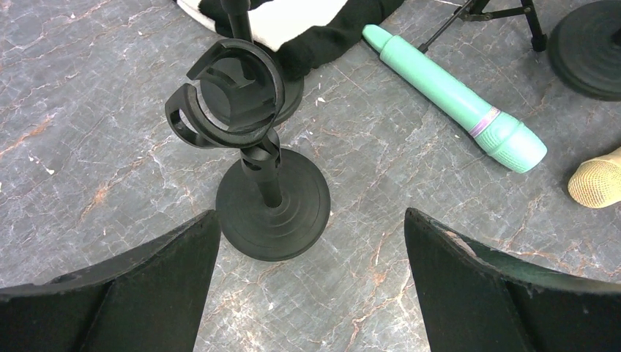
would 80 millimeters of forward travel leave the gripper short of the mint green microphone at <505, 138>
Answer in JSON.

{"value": true}

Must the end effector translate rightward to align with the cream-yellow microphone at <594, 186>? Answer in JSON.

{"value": true}

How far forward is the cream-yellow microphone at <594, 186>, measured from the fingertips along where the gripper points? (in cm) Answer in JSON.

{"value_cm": 11.0}

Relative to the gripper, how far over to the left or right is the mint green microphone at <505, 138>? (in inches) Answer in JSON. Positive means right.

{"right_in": 7.6}

